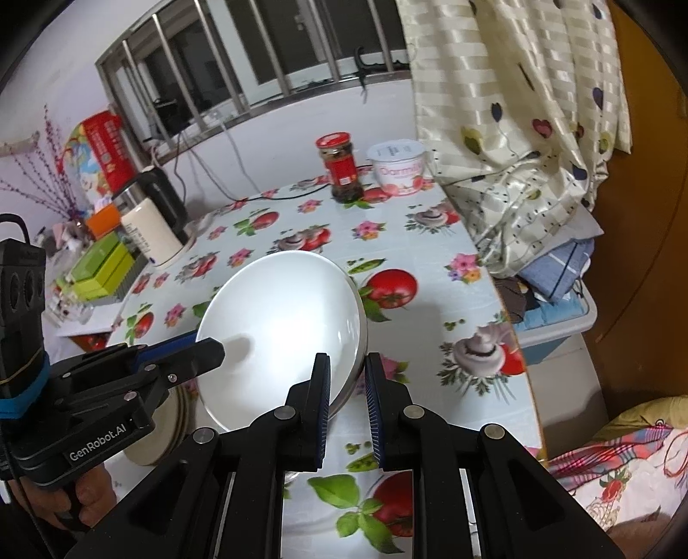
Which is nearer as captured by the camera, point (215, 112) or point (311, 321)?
point (311, 321)

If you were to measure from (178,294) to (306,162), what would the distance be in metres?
0.497

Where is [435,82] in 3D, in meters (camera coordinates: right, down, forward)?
(0.205, -0.470, 0.425)

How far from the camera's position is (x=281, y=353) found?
0.564 ft

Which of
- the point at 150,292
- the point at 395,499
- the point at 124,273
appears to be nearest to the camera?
the point at 395,499

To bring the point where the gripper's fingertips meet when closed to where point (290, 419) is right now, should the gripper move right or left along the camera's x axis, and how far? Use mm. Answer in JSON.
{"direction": "left", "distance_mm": 18}

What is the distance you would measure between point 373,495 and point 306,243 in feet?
1.256

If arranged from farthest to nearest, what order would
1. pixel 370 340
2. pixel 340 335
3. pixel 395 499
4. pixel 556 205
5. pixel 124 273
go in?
pixel 124 273 → pixel 556 205 → pixel 370 340 → pixel 395 499 → pixel 340 335

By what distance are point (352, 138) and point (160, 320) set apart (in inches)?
25.28

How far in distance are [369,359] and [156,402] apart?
10.6cm

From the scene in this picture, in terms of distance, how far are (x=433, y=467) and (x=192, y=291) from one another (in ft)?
1.658

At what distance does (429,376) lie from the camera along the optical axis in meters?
0.248

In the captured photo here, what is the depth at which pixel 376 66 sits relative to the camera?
50.3 cm

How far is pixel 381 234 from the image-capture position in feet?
1.353

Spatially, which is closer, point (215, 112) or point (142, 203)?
point (142, 203)

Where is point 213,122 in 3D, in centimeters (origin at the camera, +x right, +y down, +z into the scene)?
(-39.1, -51.2, 60.3)

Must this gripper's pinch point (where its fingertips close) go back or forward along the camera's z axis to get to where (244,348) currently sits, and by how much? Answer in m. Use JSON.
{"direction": "forward", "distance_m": 0.040}

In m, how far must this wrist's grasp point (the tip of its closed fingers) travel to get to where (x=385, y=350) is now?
0.160

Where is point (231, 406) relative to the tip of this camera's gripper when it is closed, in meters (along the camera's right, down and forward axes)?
(-0.069, 0.032, 0.011)

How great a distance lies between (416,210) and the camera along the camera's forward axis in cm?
43.3

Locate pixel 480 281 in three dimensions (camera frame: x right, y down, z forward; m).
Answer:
(0.171, -0.015, 0.299)

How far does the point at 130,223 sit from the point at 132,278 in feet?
0.657

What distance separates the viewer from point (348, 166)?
17.66 inches

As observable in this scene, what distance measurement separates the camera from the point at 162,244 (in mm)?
518

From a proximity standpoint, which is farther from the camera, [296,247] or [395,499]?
[296,247]

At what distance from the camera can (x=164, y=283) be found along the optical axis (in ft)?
1.663

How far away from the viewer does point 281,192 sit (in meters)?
0.625
